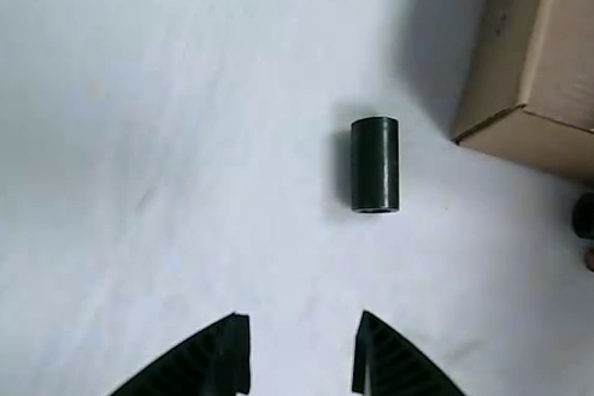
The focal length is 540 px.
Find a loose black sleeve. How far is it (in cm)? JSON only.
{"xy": [375, 164], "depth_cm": 21.1}
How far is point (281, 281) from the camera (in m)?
0.222
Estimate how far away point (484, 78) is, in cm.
21.5
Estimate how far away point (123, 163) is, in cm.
22.0
